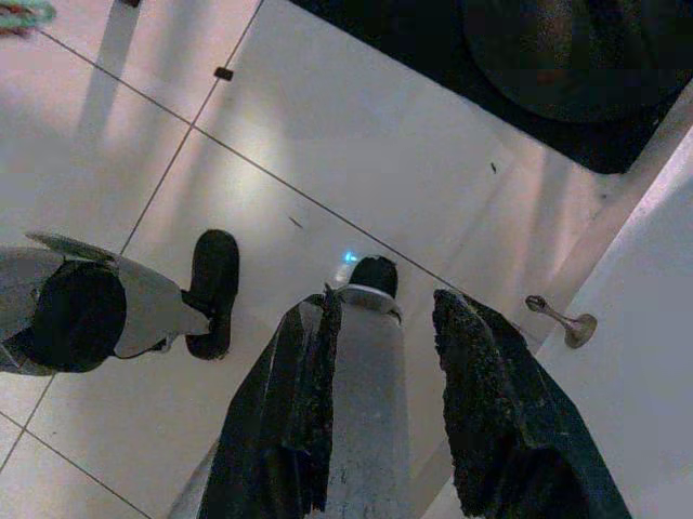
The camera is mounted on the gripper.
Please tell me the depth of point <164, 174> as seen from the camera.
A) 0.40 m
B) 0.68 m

B

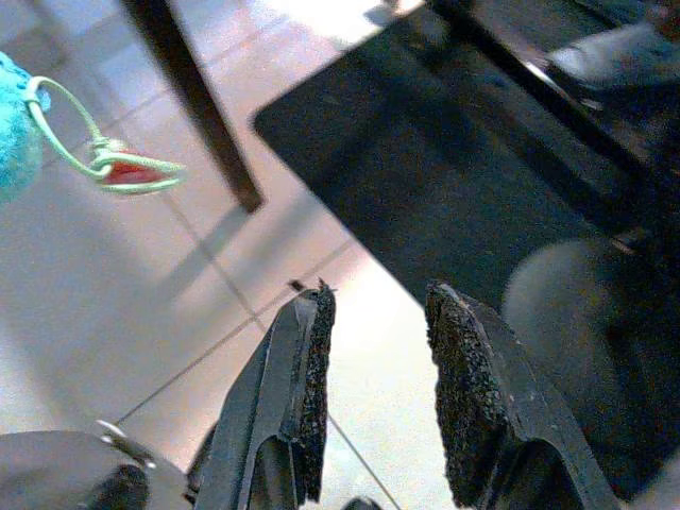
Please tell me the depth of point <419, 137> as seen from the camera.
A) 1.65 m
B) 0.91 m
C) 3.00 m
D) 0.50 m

B

